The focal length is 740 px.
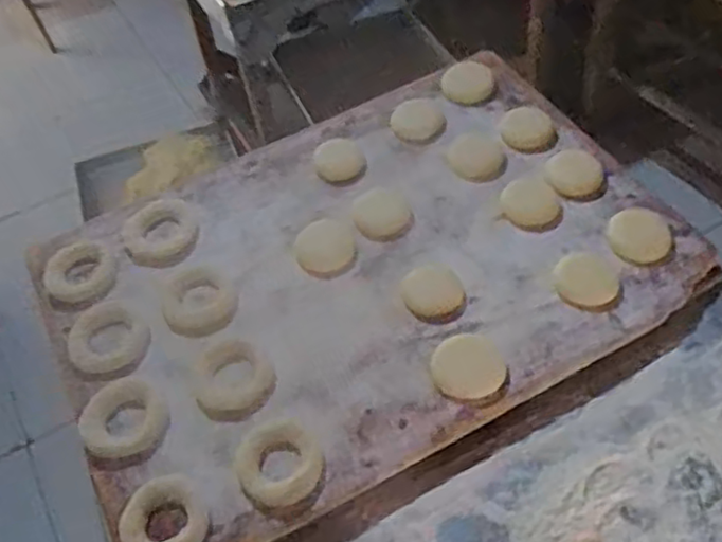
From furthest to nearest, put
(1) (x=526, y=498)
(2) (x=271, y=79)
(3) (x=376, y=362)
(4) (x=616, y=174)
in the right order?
1. (2) (x=271, y=79)
2. (4) (x=616, y=174)
3. (3) (x=376, y=362)
4. (1) (x=526, y=498)

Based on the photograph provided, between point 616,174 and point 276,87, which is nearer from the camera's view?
point 616,174

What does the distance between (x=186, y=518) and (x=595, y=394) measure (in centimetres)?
36.6

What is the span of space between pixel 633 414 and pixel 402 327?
21.7 cm

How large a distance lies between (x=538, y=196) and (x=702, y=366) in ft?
0.757

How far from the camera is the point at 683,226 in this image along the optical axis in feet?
2.385

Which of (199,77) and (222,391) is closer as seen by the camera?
(222,391)

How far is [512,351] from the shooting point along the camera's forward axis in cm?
66.7

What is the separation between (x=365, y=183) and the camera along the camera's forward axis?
80.4 cm

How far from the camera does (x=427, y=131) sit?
2.781ft

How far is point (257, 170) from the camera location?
0.845 meters

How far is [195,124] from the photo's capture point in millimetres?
2565

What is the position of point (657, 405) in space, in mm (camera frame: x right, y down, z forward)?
(261, 118, 646)

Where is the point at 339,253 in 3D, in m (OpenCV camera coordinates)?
(-0.022, -0.018, 0.753)

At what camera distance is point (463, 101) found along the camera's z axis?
879 millimetres

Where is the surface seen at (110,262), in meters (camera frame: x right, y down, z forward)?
(-0.272, -0.010, 0.800)

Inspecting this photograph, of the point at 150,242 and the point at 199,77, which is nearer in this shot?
the point at 150,242

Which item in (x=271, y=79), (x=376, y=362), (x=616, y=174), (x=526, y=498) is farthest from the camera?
(x=271, y=79)

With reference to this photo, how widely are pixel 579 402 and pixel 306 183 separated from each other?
0.374m

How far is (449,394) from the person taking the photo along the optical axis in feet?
2.103

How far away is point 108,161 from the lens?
2.524 meters

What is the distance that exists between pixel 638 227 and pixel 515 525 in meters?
0.321

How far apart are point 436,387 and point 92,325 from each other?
0.353 m
